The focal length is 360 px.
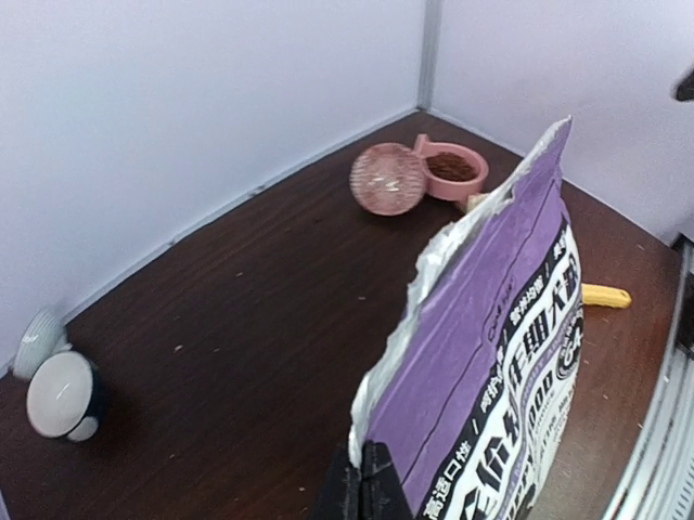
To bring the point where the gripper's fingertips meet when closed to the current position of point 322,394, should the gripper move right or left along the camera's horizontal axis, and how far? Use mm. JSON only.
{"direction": "left", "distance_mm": 40}

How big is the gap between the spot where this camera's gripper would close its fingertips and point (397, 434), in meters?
0.014

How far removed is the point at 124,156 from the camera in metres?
0.429

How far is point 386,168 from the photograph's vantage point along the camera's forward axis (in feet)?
1.924

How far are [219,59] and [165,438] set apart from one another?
52.0 centimetres

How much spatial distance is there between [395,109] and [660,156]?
2.013ft

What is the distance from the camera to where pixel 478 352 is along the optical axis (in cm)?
13.7

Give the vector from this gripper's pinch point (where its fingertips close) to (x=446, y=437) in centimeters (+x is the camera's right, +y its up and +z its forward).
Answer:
(3.1, -0.8, 2.8)

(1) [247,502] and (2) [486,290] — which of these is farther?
(1) [247,502]

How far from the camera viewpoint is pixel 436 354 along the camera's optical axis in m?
0.115

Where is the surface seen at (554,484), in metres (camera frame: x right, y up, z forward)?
(0.219, -0.237, 0.316)

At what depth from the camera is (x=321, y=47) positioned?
57.3 cm

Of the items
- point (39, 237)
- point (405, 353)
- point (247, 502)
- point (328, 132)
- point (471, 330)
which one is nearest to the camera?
point (405, 353)

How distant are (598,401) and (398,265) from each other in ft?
1.097

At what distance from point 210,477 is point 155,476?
6.9cm

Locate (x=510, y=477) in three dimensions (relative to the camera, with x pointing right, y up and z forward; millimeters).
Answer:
(79, -107, 157)

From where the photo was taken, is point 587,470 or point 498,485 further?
point 587,470

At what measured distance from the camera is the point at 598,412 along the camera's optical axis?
1.202 feet

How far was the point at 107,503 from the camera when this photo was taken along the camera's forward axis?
11.49 inches

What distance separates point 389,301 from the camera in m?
0.478

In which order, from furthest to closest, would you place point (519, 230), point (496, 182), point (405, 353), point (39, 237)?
point (496, 182), point (39, 237), point (519, 230), point (405, 353)

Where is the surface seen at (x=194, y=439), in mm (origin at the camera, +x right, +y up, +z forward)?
(-183, -189, 354)

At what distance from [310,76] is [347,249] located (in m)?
0.335

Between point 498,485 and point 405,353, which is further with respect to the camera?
point 498,485

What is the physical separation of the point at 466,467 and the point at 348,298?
1.176 ft

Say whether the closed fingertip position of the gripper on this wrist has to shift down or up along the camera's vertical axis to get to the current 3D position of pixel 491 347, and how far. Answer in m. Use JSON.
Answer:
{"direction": "up", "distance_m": 0.021}

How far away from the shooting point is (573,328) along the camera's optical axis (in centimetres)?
21.0
